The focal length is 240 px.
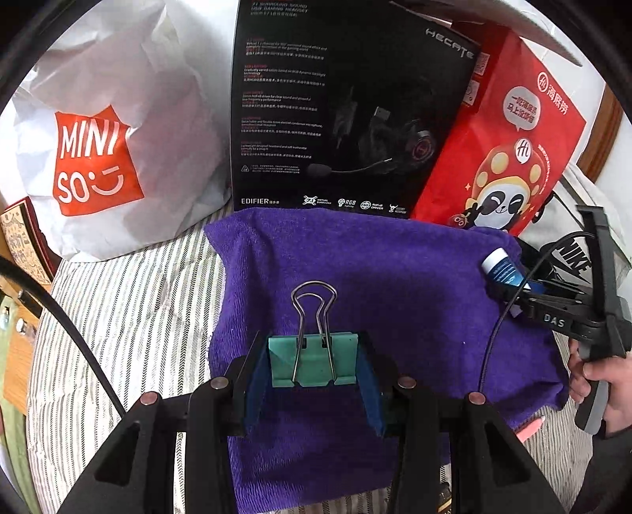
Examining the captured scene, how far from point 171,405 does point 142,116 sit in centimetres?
14.4

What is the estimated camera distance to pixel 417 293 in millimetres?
214

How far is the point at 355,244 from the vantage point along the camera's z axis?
22.1 centimetres

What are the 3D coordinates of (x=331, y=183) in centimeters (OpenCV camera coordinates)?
(1.9, -9.1, 23.1)

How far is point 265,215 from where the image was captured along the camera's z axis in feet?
0.65

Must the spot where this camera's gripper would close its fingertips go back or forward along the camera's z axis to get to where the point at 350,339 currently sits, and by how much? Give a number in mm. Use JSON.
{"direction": "back", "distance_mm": 22}

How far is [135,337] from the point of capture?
0.503 feet

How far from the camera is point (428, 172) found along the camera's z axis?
226 millimetres

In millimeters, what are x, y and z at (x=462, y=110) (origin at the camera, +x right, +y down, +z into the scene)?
(146, -159, 160)

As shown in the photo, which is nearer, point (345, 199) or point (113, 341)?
point (113, 341)

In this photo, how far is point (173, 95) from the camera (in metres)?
0.10

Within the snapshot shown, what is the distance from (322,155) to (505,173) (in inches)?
8.64

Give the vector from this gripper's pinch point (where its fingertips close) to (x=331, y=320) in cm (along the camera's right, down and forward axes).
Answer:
(1.5, 0.0, 5.5)

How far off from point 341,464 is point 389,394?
104mm

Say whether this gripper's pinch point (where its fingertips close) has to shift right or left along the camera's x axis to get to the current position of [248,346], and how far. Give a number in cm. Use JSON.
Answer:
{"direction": "left", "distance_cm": 3.7}

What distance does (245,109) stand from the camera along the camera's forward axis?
0.522ft

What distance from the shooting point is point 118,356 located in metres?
0.14

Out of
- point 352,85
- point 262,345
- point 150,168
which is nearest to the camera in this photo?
point 262,345

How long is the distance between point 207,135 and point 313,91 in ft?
0.31

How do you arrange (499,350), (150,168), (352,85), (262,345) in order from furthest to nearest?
(499,350), (352,85), (150,168), (262,345)

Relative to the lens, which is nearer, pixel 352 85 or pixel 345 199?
pixel 352 85

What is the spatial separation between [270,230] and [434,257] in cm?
17.3

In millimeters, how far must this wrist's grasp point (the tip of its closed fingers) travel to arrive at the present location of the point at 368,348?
42

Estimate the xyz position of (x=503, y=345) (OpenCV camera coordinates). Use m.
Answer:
(0.205, 0.076, 0.191)

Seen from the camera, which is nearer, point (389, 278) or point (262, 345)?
point (262, 345)

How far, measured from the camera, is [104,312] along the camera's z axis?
0.515 feet

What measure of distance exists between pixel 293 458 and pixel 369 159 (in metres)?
0.25
